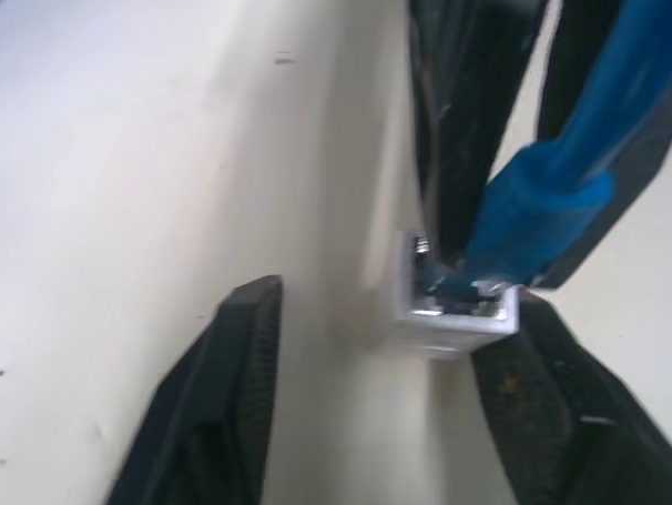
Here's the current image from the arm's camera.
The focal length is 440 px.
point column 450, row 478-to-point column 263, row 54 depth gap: 6 cm.
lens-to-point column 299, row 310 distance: 10 cm.
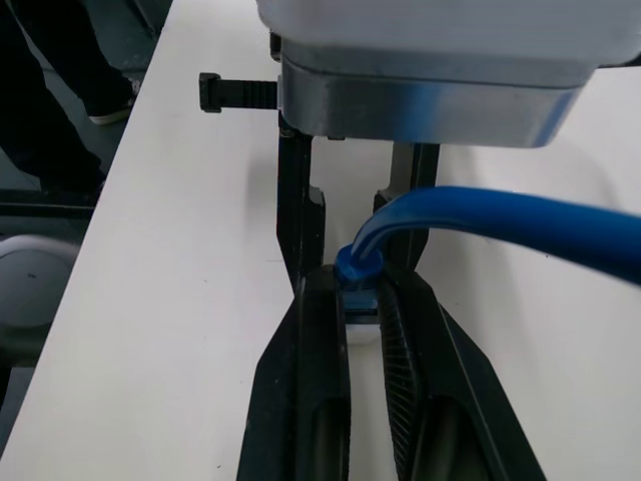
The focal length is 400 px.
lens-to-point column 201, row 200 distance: 18 cm.
